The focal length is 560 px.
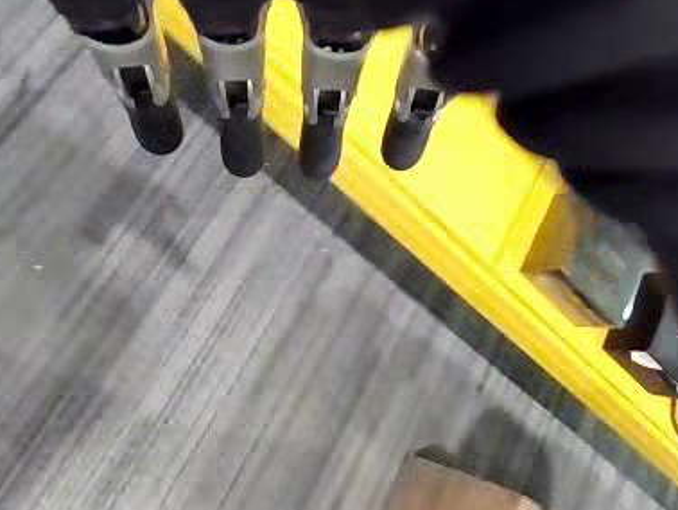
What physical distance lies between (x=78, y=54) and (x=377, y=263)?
1.433 ft

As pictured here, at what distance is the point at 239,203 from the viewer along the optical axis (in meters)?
0.667

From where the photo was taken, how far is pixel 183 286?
62.5 cm

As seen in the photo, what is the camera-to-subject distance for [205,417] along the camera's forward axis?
63.2 cm

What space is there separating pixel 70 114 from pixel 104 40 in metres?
0.519

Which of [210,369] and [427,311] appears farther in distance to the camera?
[427,311]

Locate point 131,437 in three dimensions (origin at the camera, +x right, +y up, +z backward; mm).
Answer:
(-226, -200, -587)

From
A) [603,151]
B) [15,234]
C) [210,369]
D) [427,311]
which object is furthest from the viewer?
[427,311]

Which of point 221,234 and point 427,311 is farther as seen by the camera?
point 427,311

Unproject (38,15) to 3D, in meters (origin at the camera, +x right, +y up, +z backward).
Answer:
(-0.304, 0.242, -0.557)

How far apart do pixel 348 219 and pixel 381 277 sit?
92mm

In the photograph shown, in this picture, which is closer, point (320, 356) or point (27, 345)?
point (27, 345)

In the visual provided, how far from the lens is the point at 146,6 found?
4.30 inches

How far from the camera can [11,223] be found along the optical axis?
1.753 feet

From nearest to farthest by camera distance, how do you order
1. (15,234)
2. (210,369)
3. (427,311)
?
(15,234), (210,369), (427,311)

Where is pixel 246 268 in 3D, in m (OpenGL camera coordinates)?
(-0.112, -0.017, -0.667)

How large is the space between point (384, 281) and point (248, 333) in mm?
211

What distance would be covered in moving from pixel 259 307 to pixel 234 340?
0.050m

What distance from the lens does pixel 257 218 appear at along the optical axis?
2.223ft

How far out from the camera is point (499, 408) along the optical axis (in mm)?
888

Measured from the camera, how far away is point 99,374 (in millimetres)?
573

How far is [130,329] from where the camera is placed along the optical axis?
23.29 inches

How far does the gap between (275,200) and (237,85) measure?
21.59 inches
